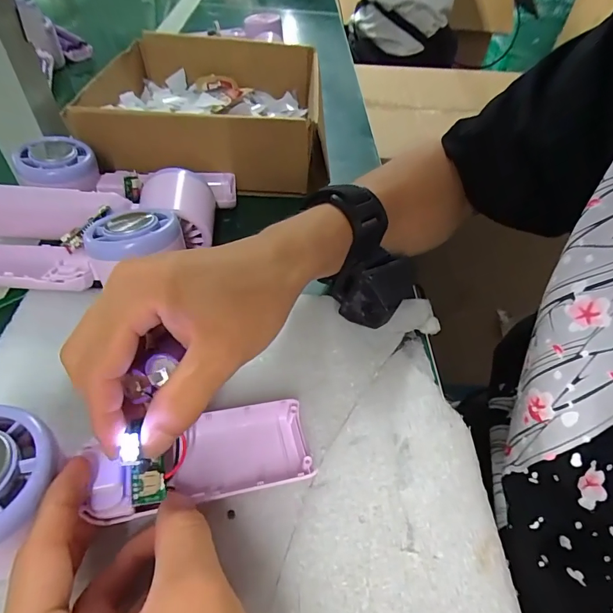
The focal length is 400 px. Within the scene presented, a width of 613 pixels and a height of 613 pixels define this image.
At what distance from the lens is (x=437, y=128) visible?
2.534ft

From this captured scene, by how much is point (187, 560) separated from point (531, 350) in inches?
7.98

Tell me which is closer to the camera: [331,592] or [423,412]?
[331,592]

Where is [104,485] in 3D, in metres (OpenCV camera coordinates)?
(-0.087, 0.077, 0.173)

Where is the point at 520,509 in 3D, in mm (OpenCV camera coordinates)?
(122, 116, 229)

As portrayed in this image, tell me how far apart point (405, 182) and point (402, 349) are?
121 millimetres

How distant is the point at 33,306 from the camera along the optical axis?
0.263 meters

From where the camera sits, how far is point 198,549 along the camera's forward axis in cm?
14.2

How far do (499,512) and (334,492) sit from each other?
0.137 m

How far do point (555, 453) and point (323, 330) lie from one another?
0.482 ft

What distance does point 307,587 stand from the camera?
177 mm

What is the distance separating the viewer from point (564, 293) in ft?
0.707

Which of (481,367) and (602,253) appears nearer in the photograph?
(602,253)

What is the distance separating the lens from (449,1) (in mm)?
1084

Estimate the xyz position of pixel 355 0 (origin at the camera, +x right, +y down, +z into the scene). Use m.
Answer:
(0.140, -0.888, 1.158)

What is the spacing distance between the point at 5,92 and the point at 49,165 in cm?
6.8

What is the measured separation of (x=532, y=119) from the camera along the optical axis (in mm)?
249

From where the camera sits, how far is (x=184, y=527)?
149mm

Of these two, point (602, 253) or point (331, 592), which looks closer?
point (331, 592)

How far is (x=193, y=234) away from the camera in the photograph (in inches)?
11.40

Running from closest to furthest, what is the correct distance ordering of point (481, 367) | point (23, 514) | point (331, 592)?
1. point (23, 514)
2. point (331, 592)
3. point (481, 367)

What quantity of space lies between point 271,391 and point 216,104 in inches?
12.93

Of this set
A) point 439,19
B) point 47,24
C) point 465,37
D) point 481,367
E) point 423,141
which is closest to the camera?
point 47,24
